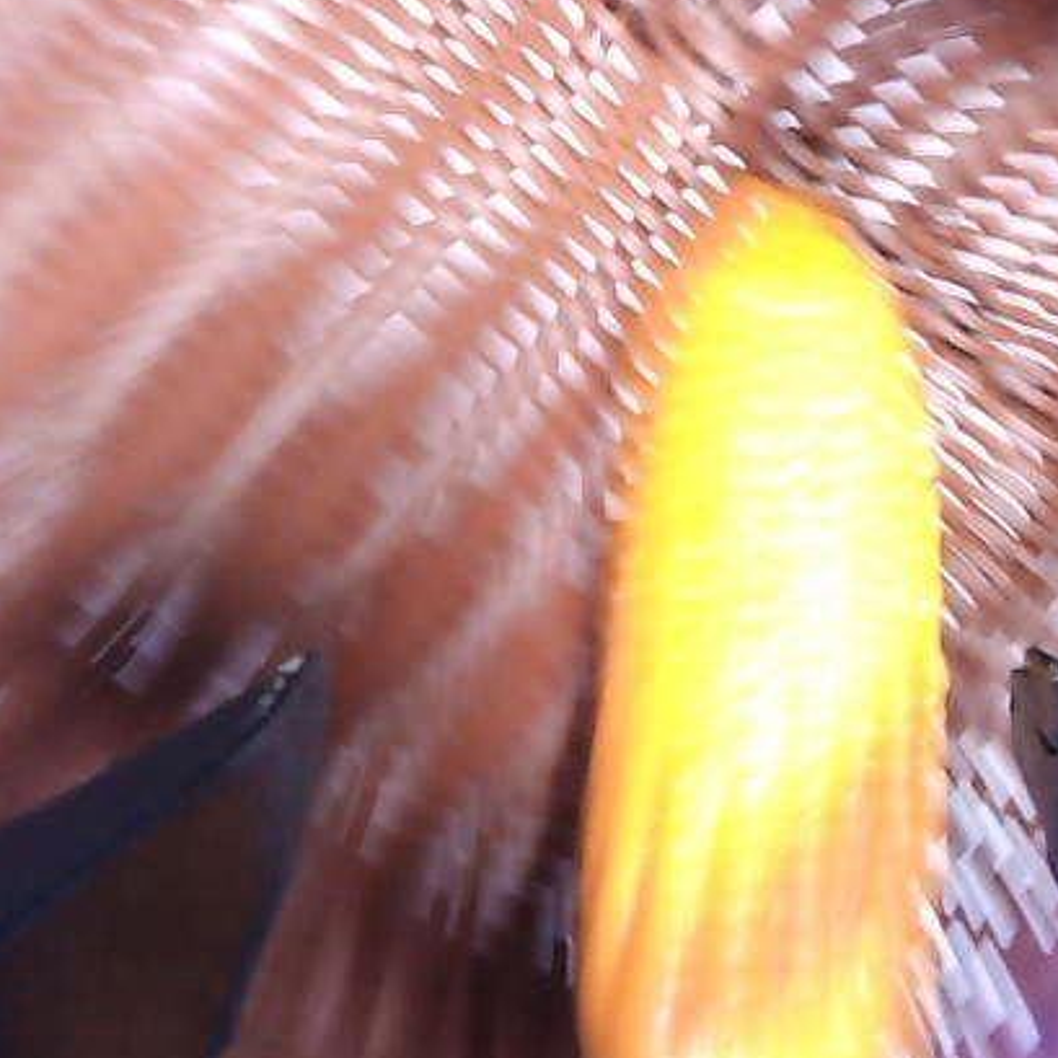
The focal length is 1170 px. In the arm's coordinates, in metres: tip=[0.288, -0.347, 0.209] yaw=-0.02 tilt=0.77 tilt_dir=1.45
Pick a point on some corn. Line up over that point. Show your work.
Corn: at (772, 691)
Spot straight below the gripper: (673, 694)
Offset right in the picture: about 0.010 m
Offset up in the picture: about -0.001 m
Picture right, in the arm's axes = (cos(yaw), sin(yaw)) = (cos(-0.02), sin(-0.02)) = (1.000, -0.020)
Picture up, in the arm's axes = (-sin(yaw), cos(yaw)) = (0.020, 1.000)
Move = offset right * picture right + offset up * picture up = 0.010 * (1.000, -0.020) + (-0.001) * (0.020, 1.000) = (0.010, -0.001) m
Goal = tip + move = (0.288, -0.347) + (0.010, -0.001) = (0.298, -0.348) m
Distance to move = sqrt(0.010^2 + (-0.001)^2) = 0.010 m
Lined up to begin with (within 0.02 m)? 0.010 < 0.02, so yes
